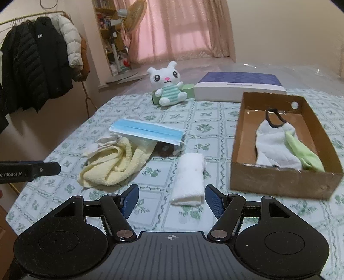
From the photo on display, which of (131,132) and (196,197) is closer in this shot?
(196,197)

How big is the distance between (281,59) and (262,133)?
4.027 feet

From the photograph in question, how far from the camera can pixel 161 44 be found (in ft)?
6.08

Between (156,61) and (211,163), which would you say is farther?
(156,61)

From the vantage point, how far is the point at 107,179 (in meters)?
0.31

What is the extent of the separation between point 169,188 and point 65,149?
0.44m

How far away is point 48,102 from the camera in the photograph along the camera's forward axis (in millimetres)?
1092

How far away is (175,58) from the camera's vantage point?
6.269ft

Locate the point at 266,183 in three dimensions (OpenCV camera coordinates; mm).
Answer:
(154, 57, 226)

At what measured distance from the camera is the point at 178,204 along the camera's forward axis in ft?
0.87

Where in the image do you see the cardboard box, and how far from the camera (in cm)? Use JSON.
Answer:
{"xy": [279, 183], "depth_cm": 21.2}

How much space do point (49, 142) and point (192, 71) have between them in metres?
1.39

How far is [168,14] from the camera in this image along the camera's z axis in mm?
1558

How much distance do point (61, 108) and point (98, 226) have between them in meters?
1.47

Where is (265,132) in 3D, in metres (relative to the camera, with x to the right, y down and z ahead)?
(0.229, -0.041, 0.344)

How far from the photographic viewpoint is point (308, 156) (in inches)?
9.02

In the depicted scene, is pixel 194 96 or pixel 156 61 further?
pixel 156 61

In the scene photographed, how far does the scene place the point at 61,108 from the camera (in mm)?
1256
